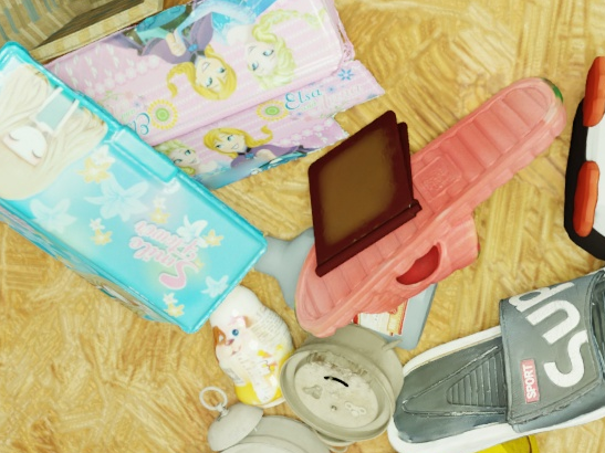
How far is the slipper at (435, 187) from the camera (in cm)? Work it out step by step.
Opposite edges: (310, 333), (562, 94)
Real size parallel to the image plane: about 25.1 cm
Size in the image = sqrt((562 - 310)^2 + (333 - 94)^2) = 347 px
Focal length: about 1010 px
Distance = focal length * real size / size in the image = 1010 * 25.1 / 347 = 73.1 cm
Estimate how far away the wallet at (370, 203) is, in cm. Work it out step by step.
Opposite edges: (389, 110), (318, 275)
Real size parallel to the image plane: about 13.1 cm
Size in the image = sqrt((389 - 318)^2 + (275 - 110)^2) = 180 px
Distance = focal length * real size / size in the image = 1010 * 13.1 / 180 = 73.5 cm
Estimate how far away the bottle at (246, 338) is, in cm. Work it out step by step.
Opposite edges: (224, 298), (282, 401)
Real size parallel to the image plane: about 9.6 cm
Size in the image = sqrt((282 - 224)^2 + (401 - 298)^2) = 118 px
Distance = focal length * real size / size in the image = 1010 * 9.6 / 118 = 82.2 cm
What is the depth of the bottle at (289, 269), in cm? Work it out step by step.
Opposite edges: (264, 252), (427, 320)
Real size parallel to the image plane: about 13.9 cm
Size in the image = sqrt((427 - 264)^2 + (320 - 252)^2) = 177 px
Distance = focal length * real size / size in the image = 1010 * 13.9 / 177 = 79.3 cm
